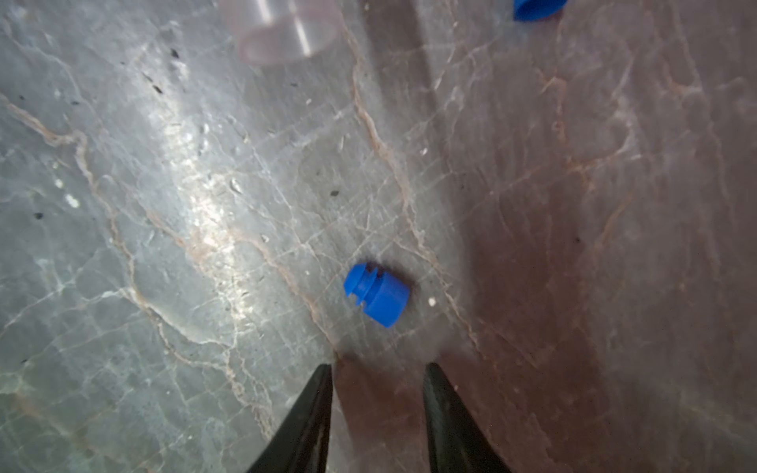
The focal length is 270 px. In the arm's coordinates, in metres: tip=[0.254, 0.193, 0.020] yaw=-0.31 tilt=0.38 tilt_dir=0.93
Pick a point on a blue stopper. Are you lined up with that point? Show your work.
Blue stopper: pixel (377, 288)
Spot straight below the gripper: (372, 364)
Gap right in the image ≈ 0.000 m
Gap up in the image ≈ 0.034 m
Image right, in the arm's axes = (cos(yaw), sin(yaw)) = (cos(-0.31), sin(-0.31)) = (0.952, -0.305)
Image up, in the arm's axes = (-sin(yaw), cos(yaw)) = (0.305, 0.952)
Move = gap right * image right + gap up * image up = 0.000 * (0.952, -0.305) + 0.034 * (0.305, 0.952) = (0.010, 0.032) m
Goal = tip + move = (0.254, 0.193) + (0.010, 0.032) = (0.264, 0.225) m
Distance to move = sqrt(0.010^2 + 0.032^2) = 0.034 m
Lined up (within 0.02 m)? 0.034 >= 0.02, so no
